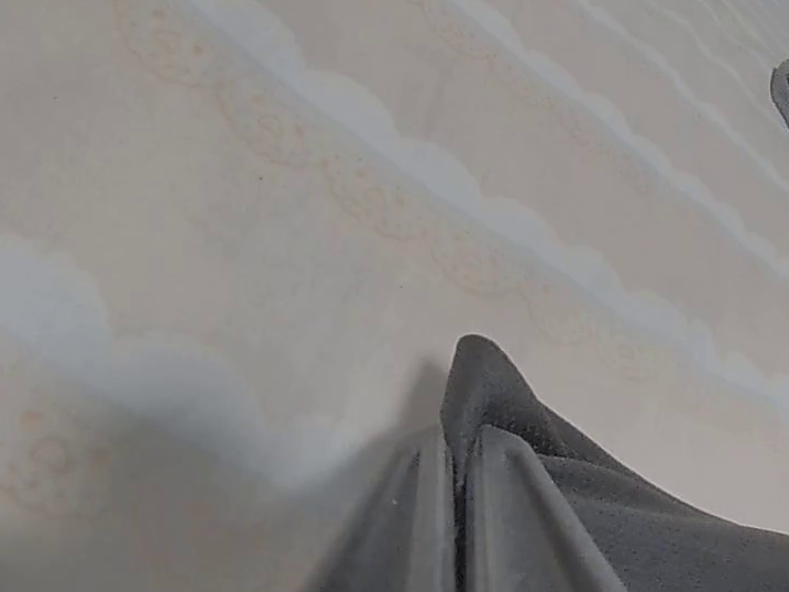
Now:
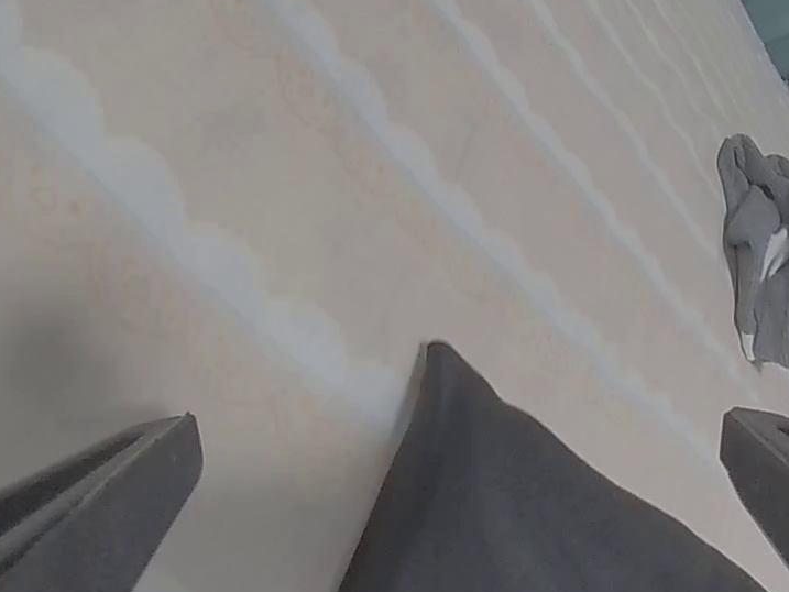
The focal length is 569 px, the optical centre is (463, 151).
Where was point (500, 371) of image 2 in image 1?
[553, 392]
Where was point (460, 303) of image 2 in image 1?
[458, 304]
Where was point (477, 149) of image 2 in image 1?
[452, 93]
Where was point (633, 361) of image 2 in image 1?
[734, 342]
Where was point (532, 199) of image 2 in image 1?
[548, 151]
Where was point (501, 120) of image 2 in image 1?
[483, 57]
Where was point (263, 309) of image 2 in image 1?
[103, 358]
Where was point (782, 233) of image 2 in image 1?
out of view
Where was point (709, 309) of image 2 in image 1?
out of view
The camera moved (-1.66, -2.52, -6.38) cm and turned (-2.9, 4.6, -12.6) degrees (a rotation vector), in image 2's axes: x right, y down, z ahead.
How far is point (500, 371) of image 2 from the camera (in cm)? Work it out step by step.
In image 1: (553, 392)
Lens distortion: too large to triangulate
Depth ≈ 19.4 cm
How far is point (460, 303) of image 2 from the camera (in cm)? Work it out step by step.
In image 1: (458, 304)
Lens distortion: small
Corrected for the turn = (458, 304) rotated by (2.9, -4.6, 12.6) degrees = (383, 265)
Shift in x = 383 - 460 = -77 px
Pixels from centre = 383 - 463 = -80 px
Depth = (focal length * move right - pixels from centre * move ahead) / shift = (569 * (-1.66) - (-80) * (-6.38)) / (-77) = (-944.54 - 510.4) / (-77) = -1454.94 / (-77) = 18.9 cm
